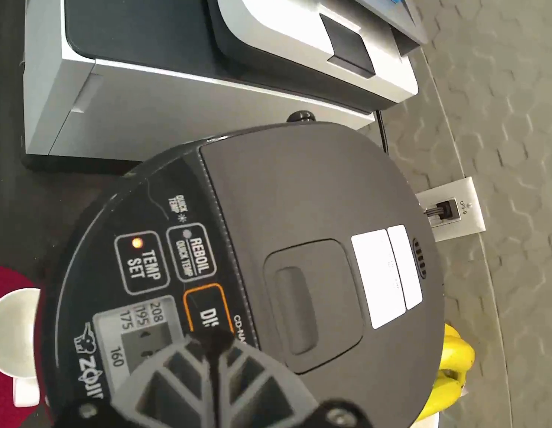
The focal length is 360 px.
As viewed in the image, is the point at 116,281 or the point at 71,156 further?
the point at 71,156

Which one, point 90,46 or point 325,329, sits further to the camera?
point 90,46

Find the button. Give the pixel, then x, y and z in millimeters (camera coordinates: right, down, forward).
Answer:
[206, 317], at (-26, 40, 138)

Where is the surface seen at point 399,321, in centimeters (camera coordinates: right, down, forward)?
(7.5, 6.3, 22.1)

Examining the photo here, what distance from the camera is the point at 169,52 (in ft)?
0.962

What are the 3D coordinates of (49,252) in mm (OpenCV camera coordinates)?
(-265, 42, 385)

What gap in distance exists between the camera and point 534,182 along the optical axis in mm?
453

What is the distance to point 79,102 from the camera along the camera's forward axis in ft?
0.960

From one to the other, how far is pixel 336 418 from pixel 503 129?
1.697ft

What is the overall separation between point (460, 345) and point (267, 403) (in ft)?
1.426

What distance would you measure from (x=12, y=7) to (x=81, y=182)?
0.272 m

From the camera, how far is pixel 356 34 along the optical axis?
371 millimetres

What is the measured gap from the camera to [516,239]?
46.9 centimetres

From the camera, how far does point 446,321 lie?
53.2 centimetres

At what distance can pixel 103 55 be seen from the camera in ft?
0.829

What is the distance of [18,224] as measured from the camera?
368 mm

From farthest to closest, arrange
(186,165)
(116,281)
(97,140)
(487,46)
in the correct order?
(487,46) → (97,140) → (186,165) → (116,281)

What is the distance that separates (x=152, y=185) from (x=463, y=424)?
23.13 inches
